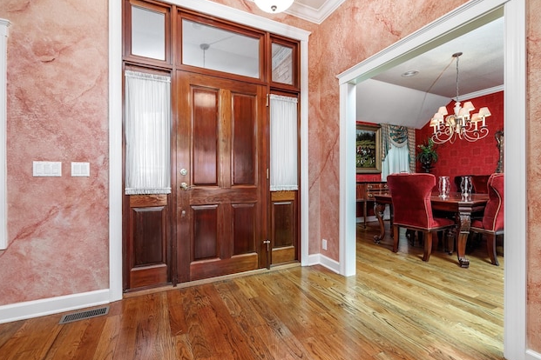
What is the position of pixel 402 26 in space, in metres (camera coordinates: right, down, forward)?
(1.07, -1.25, 2.07)

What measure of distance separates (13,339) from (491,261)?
452 cm

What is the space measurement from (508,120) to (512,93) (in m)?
0.15

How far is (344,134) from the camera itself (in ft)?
8.81

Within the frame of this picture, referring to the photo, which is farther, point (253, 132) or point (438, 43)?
point (253, 132)

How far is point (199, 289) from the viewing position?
2373 millimetres

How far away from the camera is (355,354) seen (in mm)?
1493

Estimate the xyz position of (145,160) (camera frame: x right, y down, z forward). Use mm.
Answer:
(-1143, -179, 2301)

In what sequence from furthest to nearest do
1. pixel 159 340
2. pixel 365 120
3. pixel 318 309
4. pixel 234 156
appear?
pixel 365 120 → pixel 234 156 → pixel 318 309 → pixel 159 340

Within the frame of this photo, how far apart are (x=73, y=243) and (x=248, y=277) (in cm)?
158

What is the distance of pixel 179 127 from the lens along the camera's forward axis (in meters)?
2.42

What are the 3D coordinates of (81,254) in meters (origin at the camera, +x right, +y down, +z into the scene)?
(-1.55, 0.61, 2.05)

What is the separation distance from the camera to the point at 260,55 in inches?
111

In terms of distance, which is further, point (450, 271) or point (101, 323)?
point (450, 271)

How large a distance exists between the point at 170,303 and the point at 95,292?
62 cm

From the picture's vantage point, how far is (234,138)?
2675 millimetres

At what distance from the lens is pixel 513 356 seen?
141 centimetres

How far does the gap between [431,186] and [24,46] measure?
4049 millimetres

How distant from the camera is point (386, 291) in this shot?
7.60 feet

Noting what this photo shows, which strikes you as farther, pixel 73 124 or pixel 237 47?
pixel 237 47

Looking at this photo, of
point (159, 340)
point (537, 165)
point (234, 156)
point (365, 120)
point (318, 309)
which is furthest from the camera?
point (365, 120)

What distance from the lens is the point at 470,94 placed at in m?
5.91

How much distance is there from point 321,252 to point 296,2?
2897mm
